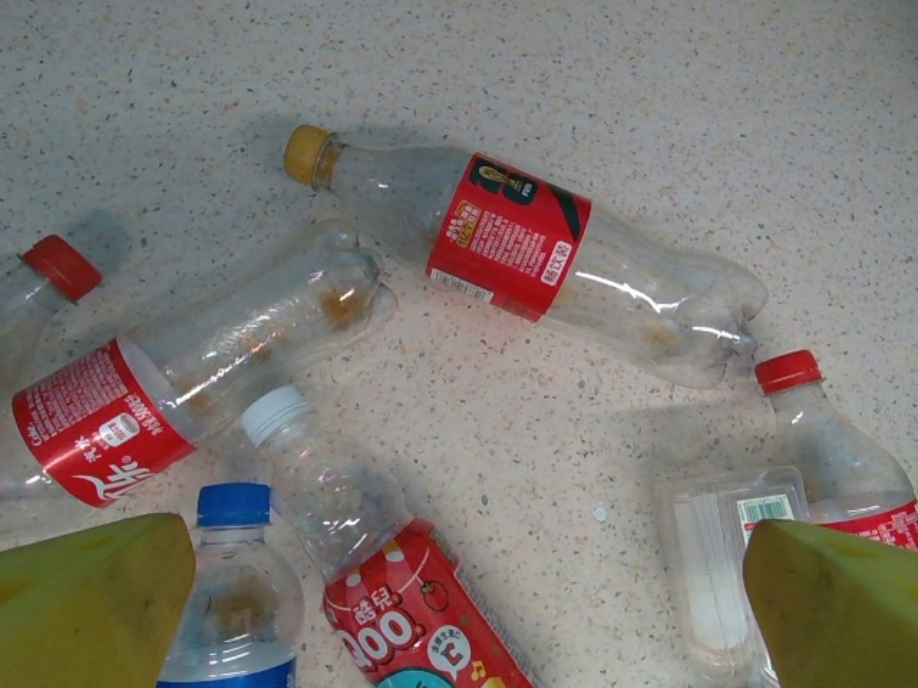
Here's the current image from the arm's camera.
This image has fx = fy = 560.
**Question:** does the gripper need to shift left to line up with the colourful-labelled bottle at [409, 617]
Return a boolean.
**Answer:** True

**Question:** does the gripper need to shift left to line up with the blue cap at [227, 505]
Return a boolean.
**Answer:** True

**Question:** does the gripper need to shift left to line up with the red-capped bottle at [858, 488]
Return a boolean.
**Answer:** False

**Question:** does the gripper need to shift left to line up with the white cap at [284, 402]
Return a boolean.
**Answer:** True

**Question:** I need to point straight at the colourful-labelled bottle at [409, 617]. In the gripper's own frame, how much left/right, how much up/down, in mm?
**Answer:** 22 mm left / 121 mm down

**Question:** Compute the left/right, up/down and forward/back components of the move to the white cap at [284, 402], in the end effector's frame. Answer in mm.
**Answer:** 83 mm left / 66 mm down / 145 mm forward

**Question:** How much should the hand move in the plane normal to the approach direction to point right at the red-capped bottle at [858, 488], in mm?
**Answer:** 189 mm right / 110 mm down

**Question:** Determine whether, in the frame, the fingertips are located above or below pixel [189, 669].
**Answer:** Above

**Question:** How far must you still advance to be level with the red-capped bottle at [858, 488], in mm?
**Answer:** Around 142 mm

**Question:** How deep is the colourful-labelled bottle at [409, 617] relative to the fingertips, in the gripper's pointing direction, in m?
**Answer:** Around 0.077 m

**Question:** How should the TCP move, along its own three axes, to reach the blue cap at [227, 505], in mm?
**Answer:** 102 mm left / 96 mm down / 109 mm forward

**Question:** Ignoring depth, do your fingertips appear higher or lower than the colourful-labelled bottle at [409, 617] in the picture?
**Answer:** Higher

